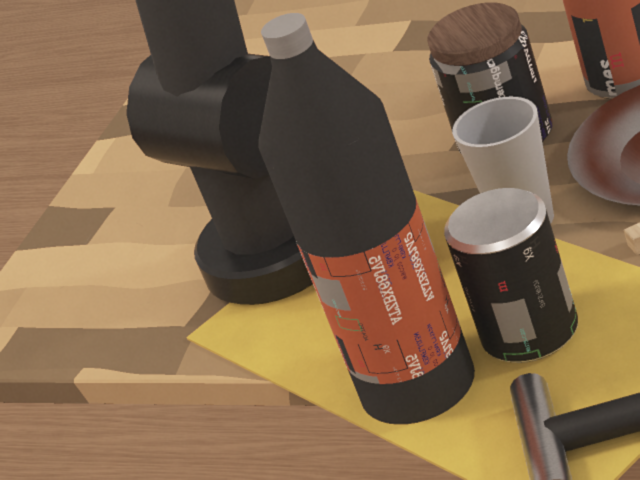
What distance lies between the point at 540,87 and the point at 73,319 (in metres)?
0.449

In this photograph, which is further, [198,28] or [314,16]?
[314,16]

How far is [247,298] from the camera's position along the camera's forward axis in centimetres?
140.8

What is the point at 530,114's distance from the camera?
1347mm

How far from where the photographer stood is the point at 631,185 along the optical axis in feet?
4.512

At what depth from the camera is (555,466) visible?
111.6 cm

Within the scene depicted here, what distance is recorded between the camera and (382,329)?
1185 mm

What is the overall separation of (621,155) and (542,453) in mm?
374

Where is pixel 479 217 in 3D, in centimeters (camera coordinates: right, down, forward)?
(11.3, -1.6, 121.8)

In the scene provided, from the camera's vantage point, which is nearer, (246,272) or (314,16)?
(246,272)

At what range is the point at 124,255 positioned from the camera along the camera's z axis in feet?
5.074

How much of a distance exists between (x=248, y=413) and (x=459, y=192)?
0.927 metres

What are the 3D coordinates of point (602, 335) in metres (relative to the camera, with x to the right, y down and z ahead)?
(0.205, 0.069, 1.246)

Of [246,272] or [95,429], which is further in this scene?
[95,429]

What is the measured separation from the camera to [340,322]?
3.923 feet

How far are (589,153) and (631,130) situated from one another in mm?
48

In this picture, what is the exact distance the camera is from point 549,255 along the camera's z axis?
120.9cm
